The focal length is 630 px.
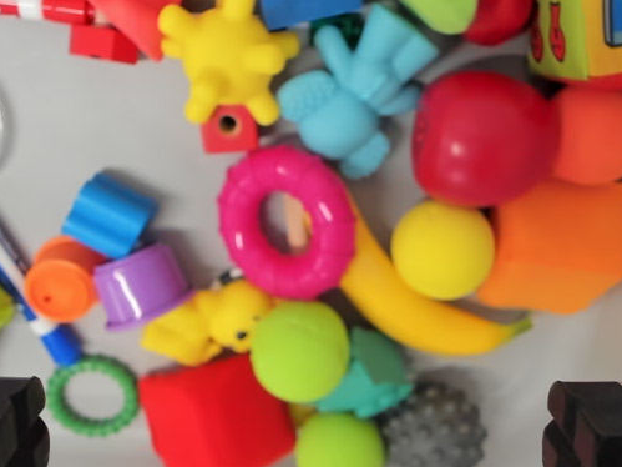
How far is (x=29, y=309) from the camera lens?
16.15 inches

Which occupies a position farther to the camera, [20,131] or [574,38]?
[20,131]

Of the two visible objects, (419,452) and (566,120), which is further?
(419,452)

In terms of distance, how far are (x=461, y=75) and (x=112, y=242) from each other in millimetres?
221

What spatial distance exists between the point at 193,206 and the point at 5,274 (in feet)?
0.404

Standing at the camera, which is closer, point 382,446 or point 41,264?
point 41,264

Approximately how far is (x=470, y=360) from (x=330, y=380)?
0.424 feet

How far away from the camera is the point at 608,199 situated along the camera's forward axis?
378 mm

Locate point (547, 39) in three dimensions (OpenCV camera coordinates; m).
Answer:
(0.124, -0.102, 0.331)

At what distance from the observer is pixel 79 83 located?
14.96 inches

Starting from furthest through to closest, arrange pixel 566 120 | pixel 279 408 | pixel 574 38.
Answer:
pixel 279 408 → pixel 566 120 → pixel 574 38

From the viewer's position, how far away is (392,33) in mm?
331

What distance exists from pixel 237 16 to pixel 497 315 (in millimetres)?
259

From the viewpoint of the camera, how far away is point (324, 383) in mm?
366

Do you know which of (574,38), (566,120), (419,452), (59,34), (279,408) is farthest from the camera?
(279,408)

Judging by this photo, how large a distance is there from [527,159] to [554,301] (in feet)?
0.352

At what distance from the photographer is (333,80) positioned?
13.55 inches

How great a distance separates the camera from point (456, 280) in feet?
1.200

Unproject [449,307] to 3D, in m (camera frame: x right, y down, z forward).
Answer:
(0.090, 0.048, 0.411)

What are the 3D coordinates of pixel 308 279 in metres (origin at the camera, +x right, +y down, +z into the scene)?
(-0.001, 0.027, 0.370)

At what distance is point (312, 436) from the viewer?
1.394 ft

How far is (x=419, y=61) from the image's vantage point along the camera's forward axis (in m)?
0.342

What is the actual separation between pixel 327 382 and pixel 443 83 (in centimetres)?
18.1
